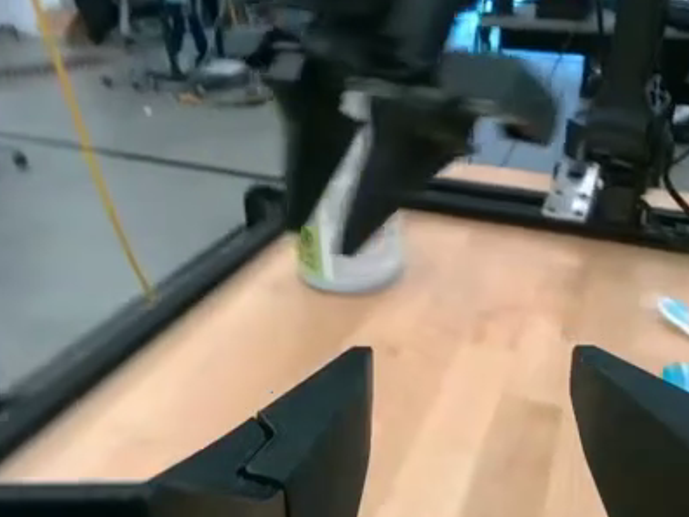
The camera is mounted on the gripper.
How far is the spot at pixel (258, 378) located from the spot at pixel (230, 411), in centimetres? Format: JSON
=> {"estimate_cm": 3.8}
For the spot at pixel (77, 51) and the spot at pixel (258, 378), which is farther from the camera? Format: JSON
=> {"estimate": "spot at pixel (77, 51)"}
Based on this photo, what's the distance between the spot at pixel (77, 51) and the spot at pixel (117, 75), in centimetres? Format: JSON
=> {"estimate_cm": 70.4}
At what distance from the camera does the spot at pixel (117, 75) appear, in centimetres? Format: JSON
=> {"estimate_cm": 506.2}
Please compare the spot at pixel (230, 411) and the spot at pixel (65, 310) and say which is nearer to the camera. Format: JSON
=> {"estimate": "spot at pixel (230, 411)"}
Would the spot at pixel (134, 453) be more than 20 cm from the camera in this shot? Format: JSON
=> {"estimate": true}
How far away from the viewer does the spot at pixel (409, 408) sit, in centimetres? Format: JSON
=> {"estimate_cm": 41.8}
